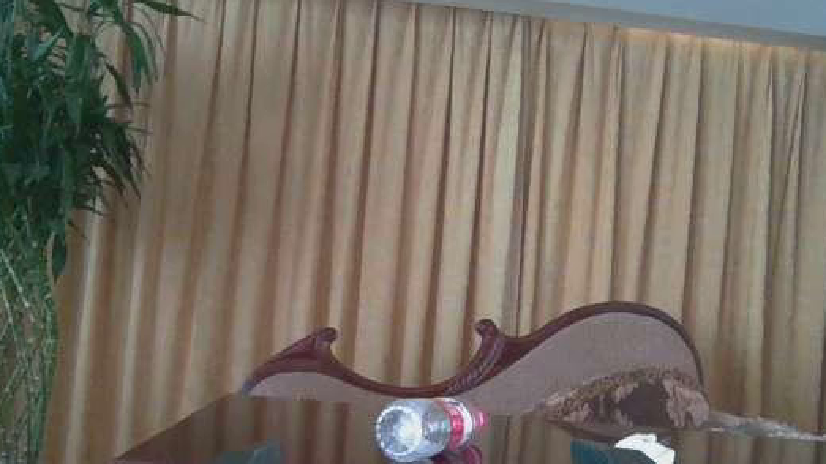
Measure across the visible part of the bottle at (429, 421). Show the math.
Actual size ≈ 5.7 cm
Opposite edges: (429, 400), (431, 455)
Apparent size = √((431 - 429)² + (455 - 400)²) = 55 px
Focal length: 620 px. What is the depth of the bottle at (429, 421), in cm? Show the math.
Distance = focal length · actual size / apparent size = 620 · 5.7 / 55 = 64.3 cm
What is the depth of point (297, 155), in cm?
273.6
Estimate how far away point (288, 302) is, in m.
2.734
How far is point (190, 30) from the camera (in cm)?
270.5
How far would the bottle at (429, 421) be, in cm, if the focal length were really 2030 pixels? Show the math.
Distance = focal length · actual size / apparent size = 2030 · 5.7 / 55 = 210.4 cm
